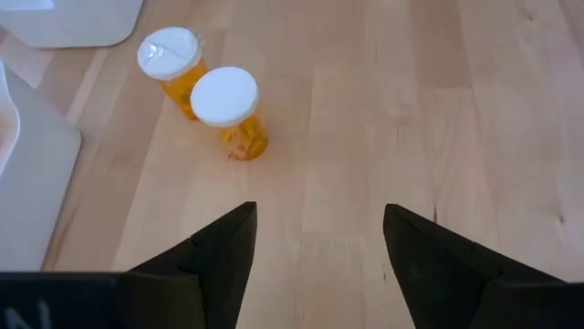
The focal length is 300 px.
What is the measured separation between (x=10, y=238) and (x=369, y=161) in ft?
0.85

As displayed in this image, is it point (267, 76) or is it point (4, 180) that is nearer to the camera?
point (4, 180)

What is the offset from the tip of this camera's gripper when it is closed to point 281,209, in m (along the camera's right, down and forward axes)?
(-0.020, 0.014, 0.119)

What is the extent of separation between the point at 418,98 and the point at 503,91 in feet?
0.24

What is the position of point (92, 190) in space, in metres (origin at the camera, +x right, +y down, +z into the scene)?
(-0.170, 0.019, 0.247)

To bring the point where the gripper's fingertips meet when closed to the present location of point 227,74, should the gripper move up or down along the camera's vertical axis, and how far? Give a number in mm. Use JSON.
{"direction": "up", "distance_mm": 82}

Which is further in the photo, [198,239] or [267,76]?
[267,76]

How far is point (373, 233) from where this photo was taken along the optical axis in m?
0.22

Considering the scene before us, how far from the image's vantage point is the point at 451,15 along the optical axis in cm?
29.6

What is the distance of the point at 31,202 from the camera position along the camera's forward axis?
21.0 centimetres

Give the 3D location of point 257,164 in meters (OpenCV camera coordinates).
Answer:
(-0.031, -0.002, 0.245)

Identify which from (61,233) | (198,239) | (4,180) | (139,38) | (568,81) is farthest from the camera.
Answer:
(139,38)

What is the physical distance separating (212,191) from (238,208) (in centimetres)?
14.6

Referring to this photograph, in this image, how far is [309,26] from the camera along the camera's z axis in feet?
1.00

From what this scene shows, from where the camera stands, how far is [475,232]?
0.21m

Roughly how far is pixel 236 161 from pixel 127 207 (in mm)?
96

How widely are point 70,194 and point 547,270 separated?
0.37 metres

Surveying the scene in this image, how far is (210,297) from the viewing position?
65 millimetres

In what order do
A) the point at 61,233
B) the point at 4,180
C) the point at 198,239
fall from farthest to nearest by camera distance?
1. the point at 61,233
2. the point at 4,180
3. the point at 198,239

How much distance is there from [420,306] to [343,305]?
13.0cm

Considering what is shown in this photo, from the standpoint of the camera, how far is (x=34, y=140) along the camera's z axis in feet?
0.69

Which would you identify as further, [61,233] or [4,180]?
[61,233]

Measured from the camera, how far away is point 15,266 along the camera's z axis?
19.9cm

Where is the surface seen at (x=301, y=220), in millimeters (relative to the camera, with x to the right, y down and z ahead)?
(5, 40, 224)

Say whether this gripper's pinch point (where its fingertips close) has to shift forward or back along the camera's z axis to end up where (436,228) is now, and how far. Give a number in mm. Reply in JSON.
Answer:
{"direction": "back", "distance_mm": 26}

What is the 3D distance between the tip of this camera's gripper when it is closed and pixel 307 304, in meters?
0.12

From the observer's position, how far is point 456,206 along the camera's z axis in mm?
220
